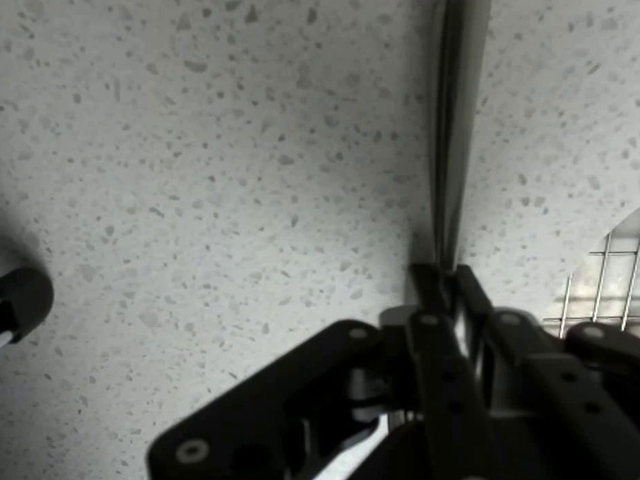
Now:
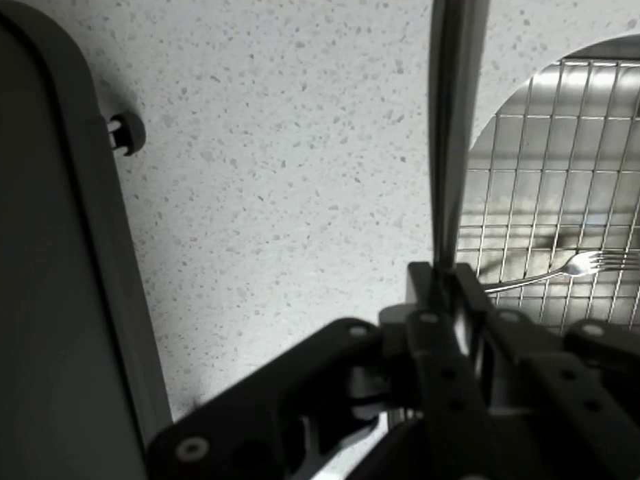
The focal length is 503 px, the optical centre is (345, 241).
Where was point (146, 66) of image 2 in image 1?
[50, 196]
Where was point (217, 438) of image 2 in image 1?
on the gripper
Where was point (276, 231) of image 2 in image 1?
hidden
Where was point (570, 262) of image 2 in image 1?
hidden
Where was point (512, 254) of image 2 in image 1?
hidden
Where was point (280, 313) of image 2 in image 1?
out of view
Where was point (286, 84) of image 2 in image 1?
[267, 217]
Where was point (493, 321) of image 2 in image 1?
on the gripper
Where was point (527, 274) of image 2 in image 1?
hidden
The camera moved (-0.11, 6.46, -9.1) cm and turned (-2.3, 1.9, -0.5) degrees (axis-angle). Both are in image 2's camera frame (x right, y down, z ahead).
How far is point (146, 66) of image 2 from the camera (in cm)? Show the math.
Match in image 1: (50, 196)
Lens distortion: small
Corrected for the turn = (50, 196) rotated by (2.3, -1.9, 0.5) degrees = (26, 172)
Parallax in x = 26 - 146 = -120 px
Pixels from centre = 26 - 345 = -319 px
Depth = (focal length × move right - pixels from centre × move ahead) / parallax = (503 × (-0.11) - (-319) × (-9.1)) / (-120) = (-55.33 - 2902.9) / (-120) = -2958.23 / (-120) = 24.7 cm
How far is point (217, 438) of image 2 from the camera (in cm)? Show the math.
Match in image 1: it moves with the camera, so can't triangulate
Depth by eye ≈ 8.6 cm
